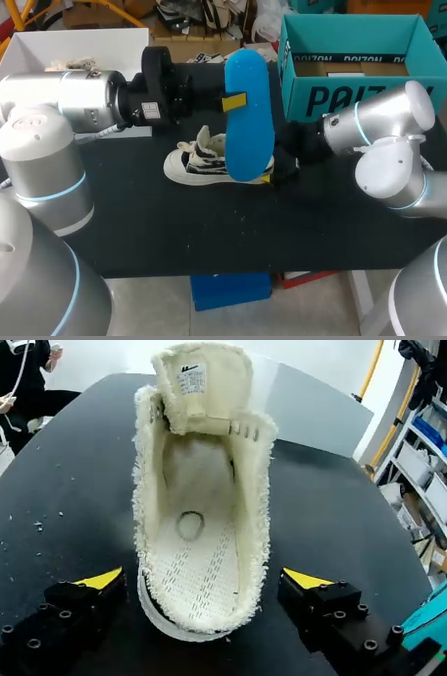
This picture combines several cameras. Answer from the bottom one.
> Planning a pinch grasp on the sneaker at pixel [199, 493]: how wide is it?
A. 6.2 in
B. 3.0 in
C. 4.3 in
B
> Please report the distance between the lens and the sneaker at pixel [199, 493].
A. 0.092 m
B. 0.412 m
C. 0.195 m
C
